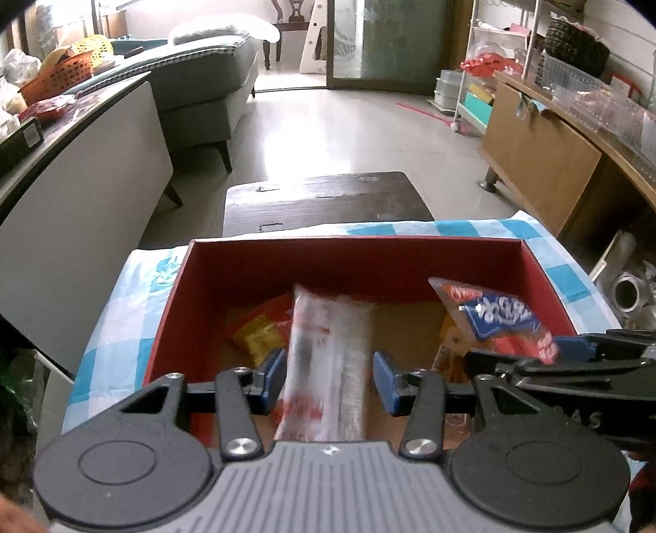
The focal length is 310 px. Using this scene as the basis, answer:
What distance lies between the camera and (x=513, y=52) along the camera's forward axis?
68.2 centimetres

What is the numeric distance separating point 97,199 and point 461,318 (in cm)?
53.0

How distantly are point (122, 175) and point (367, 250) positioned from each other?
1.661ft

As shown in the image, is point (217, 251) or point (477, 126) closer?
point (217, 251)

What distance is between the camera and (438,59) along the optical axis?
137.5cm

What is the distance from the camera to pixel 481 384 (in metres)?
0.088

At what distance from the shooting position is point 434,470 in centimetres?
5.0

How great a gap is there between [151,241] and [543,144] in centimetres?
96.9

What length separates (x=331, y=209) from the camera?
38.4 cm

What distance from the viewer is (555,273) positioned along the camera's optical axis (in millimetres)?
302

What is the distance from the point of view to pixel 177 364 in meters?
0.171

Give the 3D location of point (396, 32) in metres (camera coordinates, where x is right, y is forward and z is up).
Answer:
(0.374, 1.263, 1.438)

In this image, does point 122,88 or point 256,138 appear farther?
point 256,138

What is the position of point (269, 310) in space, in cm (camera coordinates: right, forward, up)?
(-4.7, 23.3, -1.9)

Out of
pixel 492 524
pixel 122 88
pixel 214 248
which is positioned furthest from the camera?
pixel 122 88

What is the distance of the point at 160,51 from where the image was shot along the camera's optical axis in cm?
66.8

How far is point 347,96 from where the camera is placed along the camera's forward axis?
1399 millimetres

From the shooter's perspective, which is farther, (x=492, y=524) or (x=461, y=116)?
(x=461, y=116)

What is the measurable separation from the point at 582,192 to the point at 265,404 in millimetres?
654

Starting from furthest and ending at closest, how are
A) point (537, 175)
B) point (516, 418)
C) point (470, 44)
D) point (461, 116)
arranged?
point (461, 116) > point (470, 44) > point (537, 175) > point (516, 418)

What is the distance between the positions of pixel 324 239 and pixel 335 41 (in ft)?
5.700

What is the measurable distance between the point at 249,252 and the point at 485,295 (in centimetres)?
16.8

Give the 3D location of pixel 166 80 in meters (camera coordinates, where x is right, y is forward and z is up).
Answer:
(-0.420, 0.568, 0.526)
